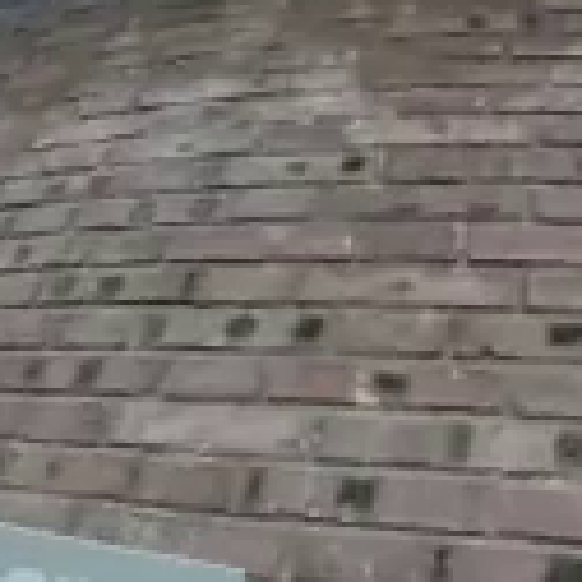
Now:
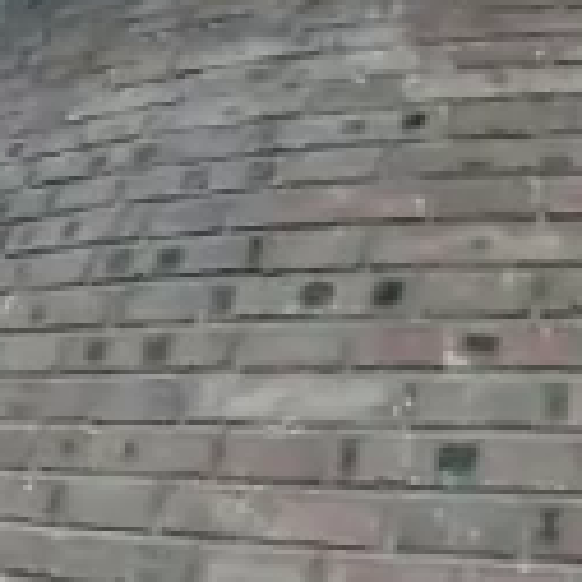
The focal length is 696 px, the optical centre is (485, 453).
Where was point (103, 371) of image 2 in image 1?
[37, 391]
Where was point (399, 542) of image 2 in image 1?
[294, 574]
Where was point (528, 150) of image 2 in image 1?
[458, 196]
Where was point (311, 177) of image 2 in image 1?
[250, 214]
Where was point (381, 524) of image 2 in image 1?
[278, 555]
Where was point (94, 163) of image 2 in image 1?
[53, 190]
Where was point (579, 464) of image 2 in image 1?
[475, 505]
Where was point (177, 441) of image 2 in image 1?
[97, 462]
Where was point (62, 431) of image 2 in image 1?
out of view
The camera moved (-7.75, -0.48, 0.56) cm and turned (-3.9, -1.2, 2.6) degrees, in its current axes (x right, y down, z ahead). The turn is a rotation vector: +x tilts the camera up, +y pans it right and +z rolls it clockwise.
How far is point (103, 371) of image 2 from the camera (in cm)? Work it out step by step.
Match in image 1: (37, 391)
Lens distortion: too large to triangulate
Depth ~ 72.0 cm
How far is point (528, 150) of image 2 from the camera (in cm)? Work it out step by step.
Match in image 1: (458, 196)
Lens distortion: too large to triangulate
Depth ~ 73.0 cm
